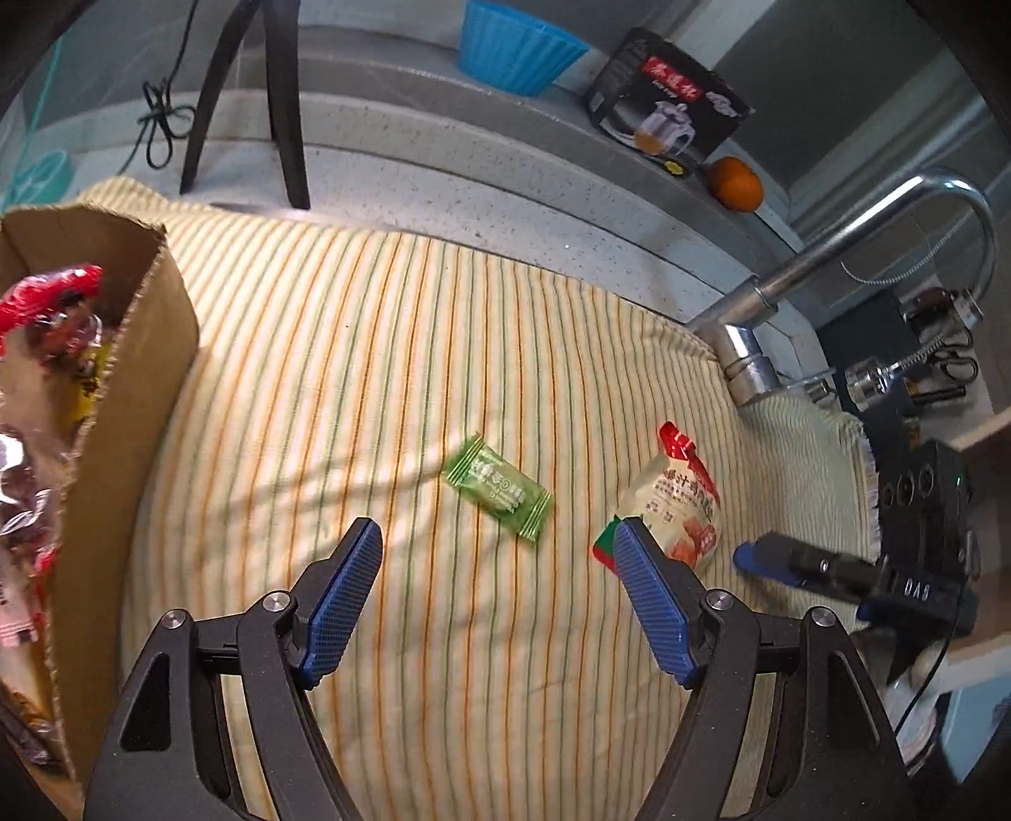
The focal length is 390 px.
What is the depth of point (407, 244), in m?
0.21
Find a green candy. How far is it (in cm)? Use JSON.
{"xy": [498, 488], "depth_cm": 16.3}
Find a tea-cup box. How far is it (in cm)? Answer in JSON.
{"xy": [666, 110], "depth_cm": 23.2}
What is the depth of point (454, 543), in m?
0.15
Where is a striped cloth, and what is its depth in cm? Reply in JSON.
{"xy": [354, 392], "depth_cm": 15.5}
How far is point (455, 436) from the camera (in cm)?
16.7
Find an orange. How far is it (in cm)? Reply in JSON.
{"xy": [733, 184], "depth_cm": 30.8}
